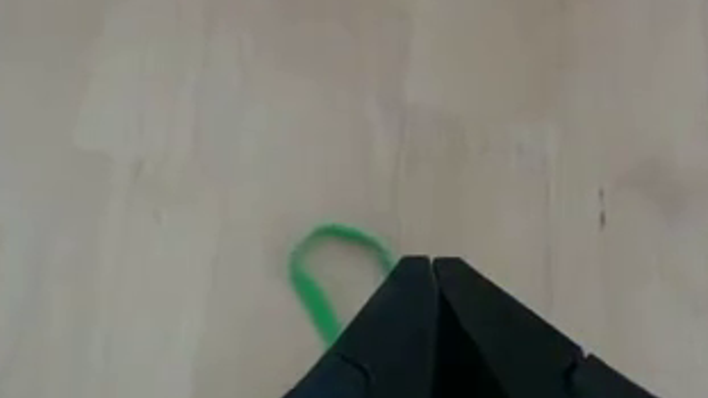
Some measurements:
From the lens, the spot at (558, 326) is about 201 mm away.
The spot at (383, 162) and the spot at (19, 396) are 114 mm apart.
The actual distance between the spot at (495, 219) and the spot at (297, 301) is close to 60 mm.
The camera is separated from the spot at (495, 219) by 209 mm.
Seen from the camera, the spot at (297, 301) lies at a depth of 198 mm.
The spot at (383, 162) has a depth from the camera of 211 mm.
Relative to the camera, the spot at (383, 201) sits at a depth of 208 mm.
